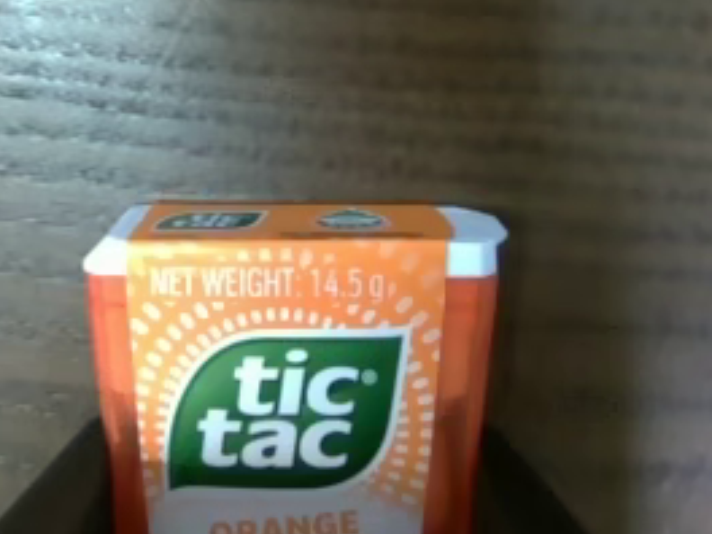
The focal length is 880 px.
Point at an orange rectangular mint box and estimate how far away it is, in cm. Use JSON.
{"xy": [289, 316], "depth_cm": 7.6}
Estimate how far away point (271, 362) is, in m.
0.077
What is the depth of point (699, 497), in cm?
9.9
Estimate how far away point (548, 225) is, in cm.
9.3
